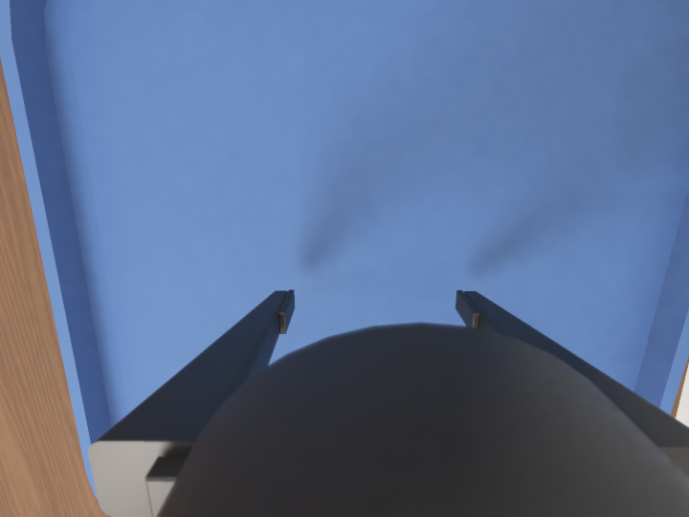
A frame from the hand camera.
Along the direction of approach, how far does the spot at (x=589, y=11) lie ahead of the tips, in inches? About 0.6 inches along the axis.
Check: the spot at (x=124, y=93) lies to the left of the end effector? Yes
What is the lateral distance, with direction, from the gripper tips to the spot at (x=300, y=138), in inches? From here, 1.3 inches to the left.
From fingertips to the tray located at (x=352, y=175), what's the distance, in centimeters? I estimate 5.5 centimeters.
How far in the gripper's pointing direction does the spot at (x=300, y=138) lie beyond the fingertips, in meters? About 0.018 meters, forward only.
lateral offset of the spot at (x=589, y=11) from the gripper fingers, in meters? Something like 0.081 meters to the right.
